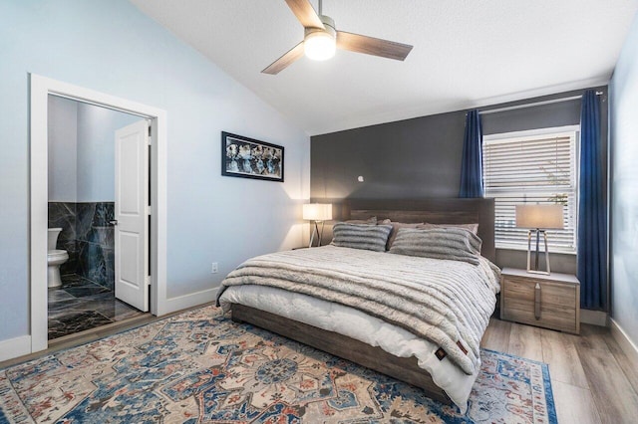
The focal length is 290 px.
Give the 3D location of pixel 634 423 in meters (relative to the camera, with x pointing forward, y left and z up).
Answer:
(1.54, -1.66, -1.12)

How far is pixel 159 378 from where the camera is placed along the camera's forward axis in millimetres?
1938

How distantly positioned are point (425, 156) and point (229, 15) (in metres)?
2.75

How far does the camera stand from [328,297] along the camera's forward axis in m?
2.09

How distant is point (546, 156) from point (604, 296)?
147 centimetres

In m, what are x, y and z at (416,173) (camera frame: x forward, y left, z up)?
(3.95, -1.31, 0.52)

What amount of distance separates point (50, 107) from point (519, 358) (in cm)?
666

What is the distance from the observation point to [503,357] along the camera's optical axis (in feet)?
7.34

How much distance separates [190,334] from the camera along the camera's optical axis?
8.57 feet

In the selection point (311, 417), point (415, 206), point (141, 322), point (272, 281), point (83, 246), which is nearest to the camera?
point (311, 417)

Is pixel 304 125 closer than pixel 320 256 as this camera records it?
No

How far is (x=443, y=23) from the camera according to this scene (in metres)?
2.43

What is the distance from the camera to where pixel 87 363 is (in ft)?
6.98

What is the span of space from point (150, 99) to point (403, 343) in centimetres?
322

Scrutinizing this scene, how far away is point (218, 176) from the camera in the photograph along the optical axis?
144 inches

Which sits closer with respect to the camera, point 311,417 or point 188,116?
point 311,417

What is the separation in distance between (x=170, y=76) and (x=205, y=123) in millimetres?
591

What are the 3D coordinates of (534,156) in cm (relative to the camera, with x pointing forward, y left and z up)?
(324, -238, 61)

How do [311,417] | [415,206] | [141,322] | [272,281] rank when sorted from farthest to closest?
[415,206]
[141,322]
[272,281]
[311,417]

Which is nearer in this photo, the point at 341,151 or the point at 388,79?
the point at 388,79

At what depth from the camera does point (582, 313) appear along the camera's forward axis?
2900 millimetres

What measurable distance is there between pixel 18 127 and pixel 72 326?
1.84 m

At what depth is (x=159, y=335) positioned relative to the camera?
8.50ft
